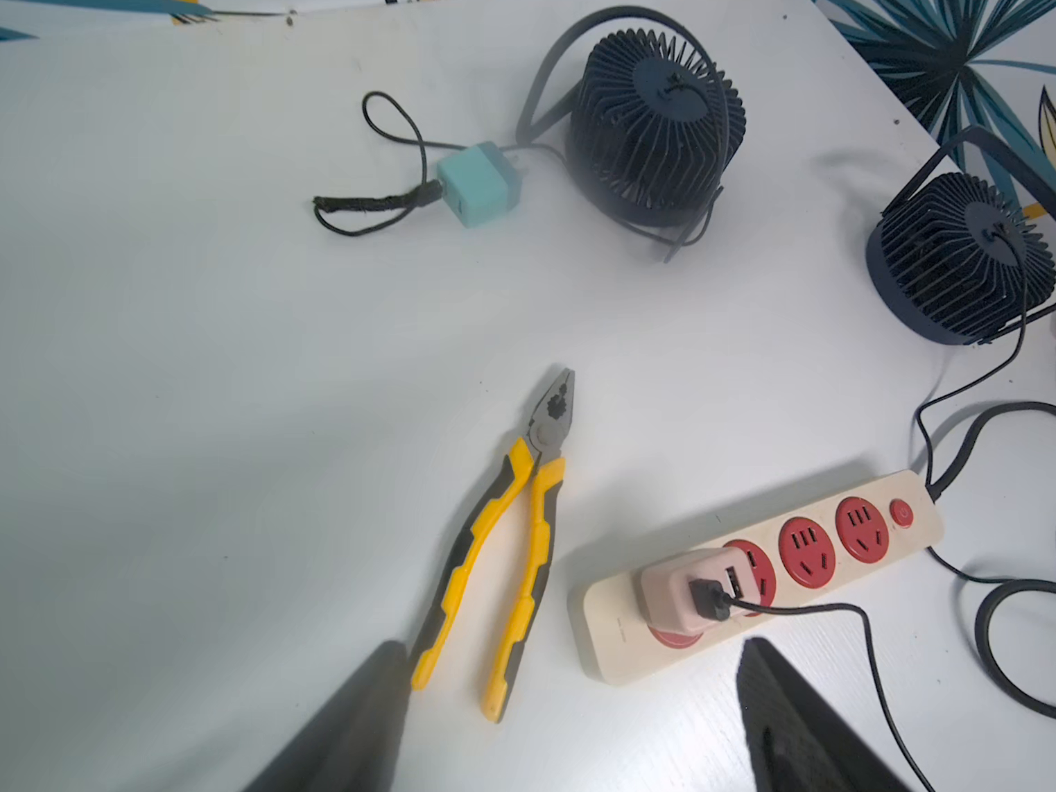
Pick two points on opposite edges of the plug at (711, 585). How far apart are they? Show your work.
Physical span ≈ 5.1 cm
Edge pixels: (645, 611), (752, 569)
Apparent span = √((752 - 645)² + (611 - 569)²) = 115 px
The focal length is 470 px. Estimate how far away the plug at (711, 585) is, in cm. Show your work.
Distance from the camera = focal length × physical span / apparent span = 470 × 5.1 / 115 = 20.8 cm
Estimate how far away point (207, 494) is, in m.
0.229
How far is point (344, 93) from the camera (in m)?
0.343
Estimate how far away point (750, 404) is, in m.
0.335
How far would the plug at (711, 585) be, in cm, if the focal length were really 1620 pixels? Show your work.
Distance from the camera = focal length × physical span / apparent span = 1620 × 5.1 / 115 = 71.8 cm
